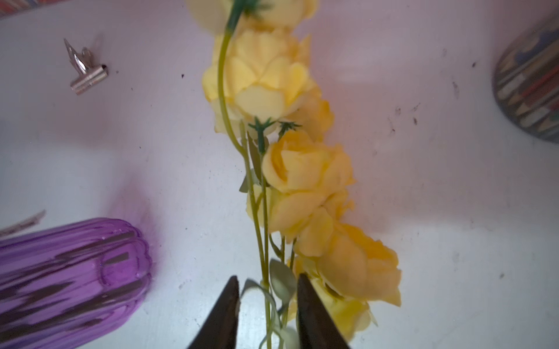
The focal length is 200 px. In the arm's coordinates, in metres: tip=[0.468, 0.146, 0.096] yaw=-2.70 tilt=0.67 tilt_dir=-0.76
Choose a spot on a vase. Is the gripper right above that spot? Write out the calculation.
Vase: pixel (70, 280)
Where the gripper would land: (297, 251)
Error right in the picture ≈ -0.170 m
Error up in the picture ≈ -0.019 m
Picture right, in the arm's axes = (cos(yaw), sin(yaw)) = (cos(-2.70), sin(-2.70)) = (-0.904, -0.427)
Picture up, in the arm's axes = (-sin(yaw), cos(yaw)) = (0.427, -0.904)
Move = error right × picture right + error up × picture up = -0.170 × (-0.904, -0.427) + (-0.019) × (0.427, -0.904) = (0.146, 0.090) m
Target = tip + move = (0.468, 0.146) + (0.146, 0.090) = (0.614, 0.236) m
Distance to move = √(0.146² + 0.090²) = 0.172 m
Lined up (within 0.02 m)? 0.172 ≥ 0.02, so no
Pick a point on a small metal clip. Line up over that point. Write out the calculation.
Small metal clip: pixel (87, 72)
Where the gripper would land: (297, 251)
Error right in the picture ≈ -0.290 m
Error up in the picture ≈ 0.207 m
Picture right, in the arm's axes = (cos(yaw), sin(yaw)) = (cos(-2.70), sin(-2.70)) = (-0.904, -0.427)
Picture up, in the arm's axes = (-sin(yaw), cos(yaw)) = (0.427, -0.904)
Move = error right × picture right + error up × picture up = -0.290 × (-0.904, -0.427) + 0.207 × (0.427, -0.904) = (0.351, -0.063) m
Target = tip + move = (0.468, 0.146) + (0.351, -0.063) = (0.819, 0.083) m
Distance to move = √(0.351² + (-0.063)²) = 0.357 m
Lined up already (within 0.02 m)? 0.357 ≥ 0.02, so no
